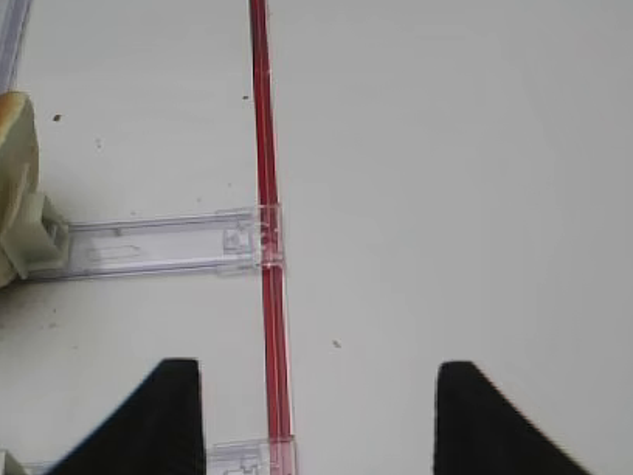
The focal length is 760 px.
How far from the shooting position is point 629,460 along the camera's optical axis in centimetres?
34.1

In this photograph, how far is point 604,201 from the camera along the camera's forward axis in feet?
1.38

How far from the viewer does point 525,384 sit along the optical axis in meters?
0.36

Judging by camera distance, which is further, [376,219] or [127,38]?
[127,38]

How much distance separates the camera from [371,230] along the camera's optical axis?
0.41 m

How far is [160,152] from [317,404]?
182mm

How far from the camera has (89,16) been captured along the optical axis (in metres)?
0.52

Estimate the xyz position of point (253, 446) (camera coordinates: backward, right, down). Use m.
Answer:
(-0.346, -0.028, 0.094)

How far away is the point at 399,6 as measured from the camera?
0.52 meters

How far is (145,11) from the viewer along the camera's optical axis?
52.1cm

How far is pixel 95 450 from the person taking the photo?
0.09m

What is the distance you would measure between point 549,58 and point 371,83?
0.386ft

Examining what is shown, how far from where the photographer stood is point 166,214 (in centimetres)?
42.1

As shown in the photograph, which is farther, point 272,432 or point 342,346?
point 342,346

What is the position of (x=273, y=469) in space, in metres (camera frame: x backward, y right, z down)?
(-0.340, -0.019, 0.102)

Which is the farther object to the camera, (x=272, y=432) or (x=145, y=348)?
(x=145, y=348)

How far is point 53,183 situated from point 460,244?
232 millimetres

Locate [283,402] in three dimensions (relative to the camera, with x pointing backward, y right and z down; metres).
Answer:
(-0.358, -0.016, 0.077)

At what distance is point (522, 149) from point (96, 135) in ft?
0.83

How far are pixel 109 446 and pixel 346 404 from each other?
275 millimetres

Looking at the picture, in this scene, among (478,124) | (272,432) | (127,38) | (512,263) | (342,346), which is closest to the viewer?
(272,432)

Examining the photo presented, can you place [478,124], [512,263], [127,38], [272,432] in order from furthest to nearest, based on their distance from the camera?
[127,38], [478,124], [512,263], [272,432]

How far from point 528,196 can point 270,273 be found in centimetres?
15.1
